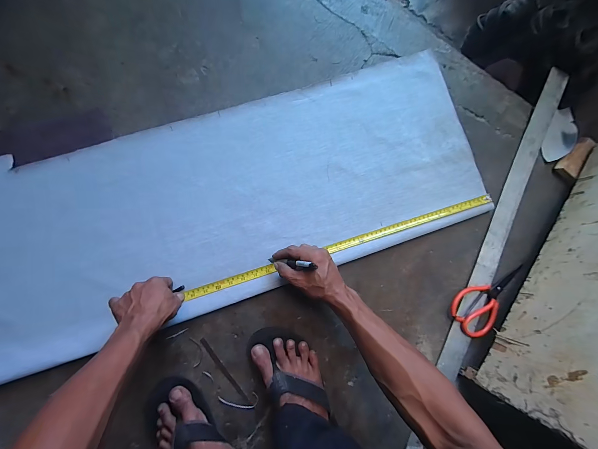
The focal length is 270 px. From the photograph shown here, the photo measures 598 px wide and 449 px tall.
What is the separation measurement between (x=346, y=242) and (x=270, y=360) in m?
0.271

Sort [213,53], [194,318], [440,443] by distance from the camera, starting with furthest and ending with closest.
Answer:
[213,53], [194,318], [440,443]

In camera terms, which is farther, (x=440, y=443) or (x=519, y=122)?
(x=519, y=122)

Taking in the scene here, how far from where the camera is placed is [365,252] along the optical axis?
0.564m

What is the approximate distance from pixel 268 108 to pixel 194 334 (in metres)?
0.478

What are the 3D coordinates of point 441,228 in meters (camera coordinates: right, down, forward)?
(0.307, 0.009, 0.589)

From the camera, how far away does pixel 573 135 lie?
60.8 centimetres

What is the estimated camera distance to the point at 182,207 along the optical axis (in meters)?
0.549

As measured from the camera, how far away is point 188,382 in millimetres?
524

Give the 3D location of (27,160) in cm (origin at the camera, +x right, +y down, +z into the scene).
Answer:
(-52.3, -12.2, 52.7)

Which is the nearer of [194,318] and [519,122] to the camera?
[194,318]

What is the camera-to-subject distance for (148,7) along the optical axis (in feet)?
1.868

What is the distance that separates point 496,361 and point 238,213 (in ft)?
1.833

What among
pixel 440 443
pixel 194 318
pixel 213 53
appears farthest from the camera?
pixel 213 53

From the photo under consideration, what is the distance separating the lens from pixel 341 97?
0.597 m

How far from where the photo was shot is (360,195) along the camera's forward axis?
585 millimetres

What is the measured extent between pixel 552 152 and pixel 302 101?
0.578 meters

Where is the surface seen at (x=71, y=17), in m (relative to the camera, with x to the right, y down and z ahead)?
(-0.447, -0.407, 0.538)

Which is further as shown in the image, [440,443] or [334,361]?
[334,361]

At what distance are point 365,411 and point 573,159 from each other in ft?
2.315

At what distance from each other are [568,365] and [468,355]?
0.621 feet

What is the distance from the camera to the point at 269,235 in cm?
55.7

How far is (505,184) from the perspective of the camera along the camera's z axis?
611 mm
